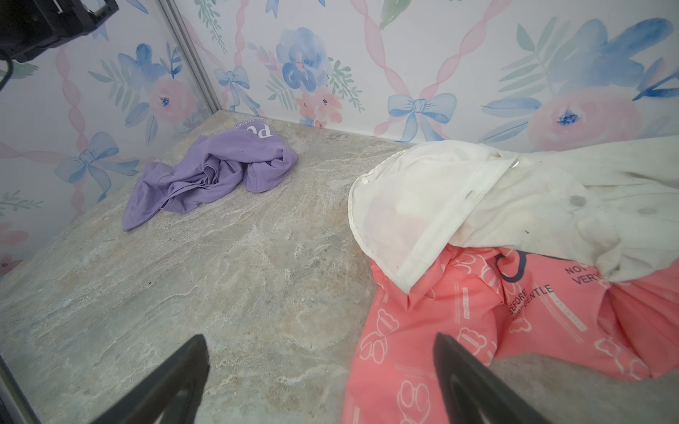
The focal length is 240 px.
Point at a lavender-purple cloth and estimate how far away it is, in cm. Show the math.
Position in the image: (227, 158)
Endpoints: (131, 192), (289, 147)
Size in the image = sqrt((289 - 131)^2 + (192 - 147)^2) = 164 px
Physical size ≈ 38.3 cm
Distance = focal length * physical size / size in the image = 240 * 38.3 / 164 = 56.0 cm
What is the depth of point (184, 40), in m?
0.704
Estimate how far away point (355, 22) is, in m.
0.481
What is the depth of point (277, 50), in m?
0.604
